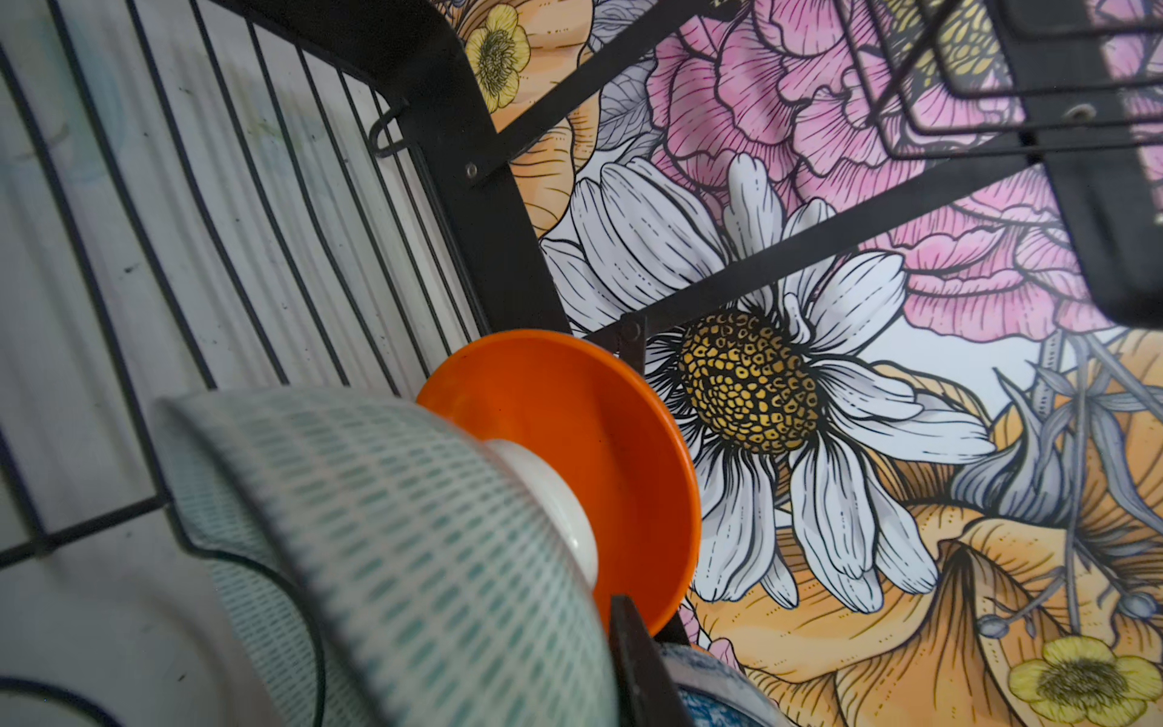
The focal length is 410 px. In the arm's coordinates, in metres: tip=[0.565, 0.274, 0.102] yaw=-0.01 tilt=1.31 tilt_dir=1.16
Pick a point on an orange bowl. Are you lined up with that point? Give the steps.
Orange bowl: pixel (535, 389)
Where the gripper would land if it went straight down: (357, 644)
Error right in the picture ≈ 0.005 m
Error up in the picture ≈ 0.071 m
Picture right, in the arm's axes = (cos(yaw), sin(yaw)) = (cos(-0.01), sin(-0.01)) = (1.000, -0.010)
Picture up, in the arm's axes = (-sin(yaw), cos(yaw)) = (0.010, 1.000)
Move = error right * picture right + error up * picture up = 0.005 * (1.000, -0.010) + 0.071 * (0.010, 1.000) = (0.006, 0.071) m
Target = tip + move = (0.565, 0.274) + (0.006, 0.071) = (0.571, 0.345) m
Distance to move = sqrt(0.006^2 + 0.071^2) = 0.071 m
Lined up (within 0.02 m)? 0.071 >= 0.02, so no
